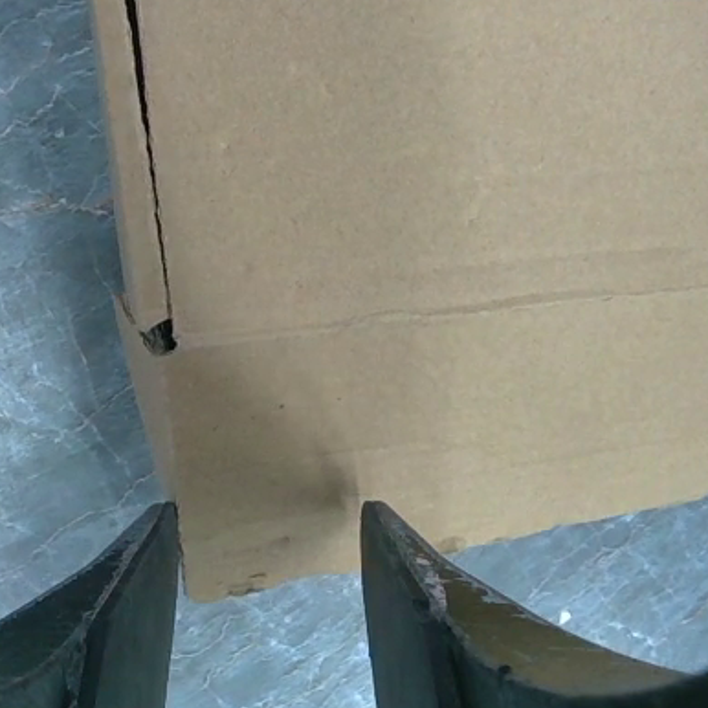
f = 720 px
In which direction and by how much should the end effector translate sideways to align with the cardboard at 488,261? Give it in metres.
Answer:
0.046 m to the right.
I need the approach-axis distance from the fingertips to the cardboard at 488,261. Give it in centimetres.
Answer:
3.6 cm.
